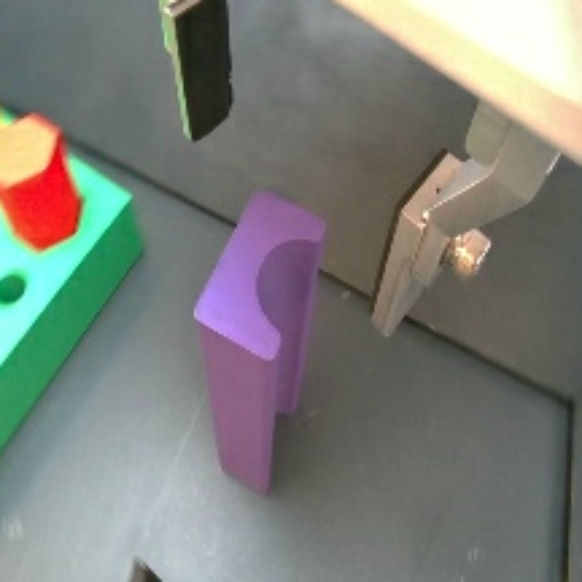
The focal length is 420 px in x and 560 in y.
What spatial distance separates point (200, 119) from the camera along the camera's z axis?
0.153 m

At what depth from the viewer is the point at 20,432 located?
286 mm

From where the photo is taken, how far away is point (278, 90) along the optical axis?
13.53 inches

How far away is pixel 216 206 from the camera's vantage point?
0.373m

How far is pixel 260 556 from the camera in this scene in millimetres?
267

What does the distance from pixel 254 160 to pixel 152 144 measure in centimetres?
10.2

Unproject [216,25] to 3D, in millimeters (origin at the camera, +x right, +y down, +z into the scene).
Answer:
(-25, -68, 141)

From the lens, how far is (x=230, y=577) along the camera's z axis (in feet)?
0.855

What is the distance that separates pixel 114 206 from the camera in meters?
0.315

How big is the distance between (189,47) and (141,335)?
0.225 m

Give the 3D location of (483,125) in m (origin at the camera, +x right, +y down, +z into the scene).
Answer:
(0.045, -0.029, 0.099)

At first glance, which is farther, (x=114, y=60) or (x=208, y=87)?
(x=114, y=60)

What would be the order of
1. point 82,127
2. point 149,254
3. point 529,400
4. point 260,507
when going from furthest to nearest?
point 82,127, point 149,254, point 529,400, point 260,507

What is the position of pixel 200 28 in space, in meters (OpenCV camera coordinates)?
(-0.030, -0.066, 0.137)

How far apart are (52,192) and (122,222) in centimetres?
5.7

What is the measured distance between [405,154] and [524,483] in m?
0.195

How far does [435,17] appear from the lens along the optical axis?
7.6 centimetres

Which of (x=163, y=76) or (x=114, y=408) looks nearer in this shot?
(x=114, y=408)

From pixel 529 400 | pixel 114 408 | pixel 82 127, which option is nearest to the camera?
pixel 114 408

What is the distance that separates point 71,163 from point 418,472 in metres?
0.320

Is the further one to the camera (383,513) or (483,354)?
(483,354)

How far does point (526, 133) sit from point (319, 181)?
0.859 feet

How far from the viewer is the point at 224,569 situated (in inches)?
10.32
